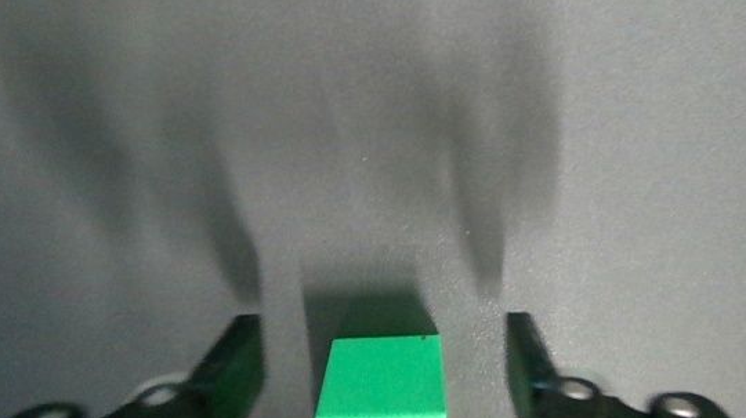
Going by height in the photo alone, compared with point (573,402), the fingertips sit higher.
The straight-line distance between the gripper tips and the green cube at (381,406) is 21 millimetres.
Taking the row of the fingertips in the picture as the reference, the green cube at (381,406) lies below it.
